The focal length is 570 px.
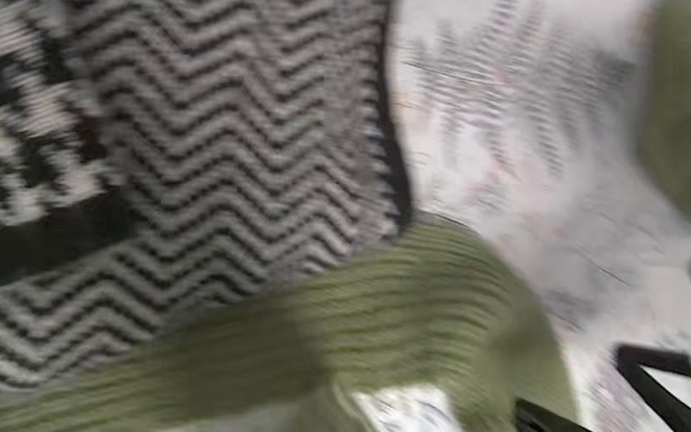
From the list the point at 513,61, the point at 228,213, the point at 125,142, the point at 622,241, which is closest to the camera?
the point at 125,142

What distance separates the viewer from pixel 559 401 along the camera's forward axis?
13.54 inches

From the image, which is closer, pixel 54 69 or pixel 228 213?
pixel 54 69

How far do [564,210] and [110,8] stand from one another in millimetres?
275

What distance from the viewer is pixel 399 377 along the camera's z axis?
30.3 centimetres

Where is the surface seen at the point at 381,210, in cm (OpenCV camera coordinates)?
(1.7, -0.3, 27.9)

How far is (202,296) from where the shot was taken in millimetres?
240

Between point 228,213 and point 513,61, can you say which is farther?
point 513,61

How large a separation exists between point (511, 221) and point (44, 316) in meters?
0.25

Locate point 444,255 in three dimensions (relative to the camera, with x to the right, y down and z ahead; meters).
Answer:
(0.053, 0.019, 0.311)

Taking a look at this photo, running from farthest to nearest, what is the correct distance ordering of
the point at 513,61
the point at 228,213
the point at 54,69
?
the point at 513,61
the point at 228,213
the point at 54,69

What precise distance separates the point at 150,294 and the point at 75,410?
6.6 centimetres

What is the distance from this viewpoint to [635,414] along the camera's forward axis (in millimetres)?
391

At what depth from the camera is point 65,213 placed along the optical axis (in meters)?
0.19

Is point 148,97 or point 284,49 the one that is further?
point 284,49

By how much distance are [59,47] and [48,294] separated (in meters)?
0.09

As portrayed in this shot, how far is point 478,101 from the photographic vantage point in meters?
0.33

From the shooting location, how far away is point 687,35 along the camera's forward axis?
1.133 feet

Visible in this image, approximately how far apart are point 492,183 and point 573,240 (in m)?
0.07

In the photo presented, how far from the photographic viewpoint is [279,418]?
28.8 centimetres

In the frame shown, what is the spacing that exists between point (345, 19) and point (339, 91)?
0.03m

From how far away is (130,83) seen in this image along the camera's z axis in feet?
0.68

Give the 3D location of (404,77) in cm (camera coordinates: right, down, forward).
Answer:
(3.2, -7.0, 30.8)
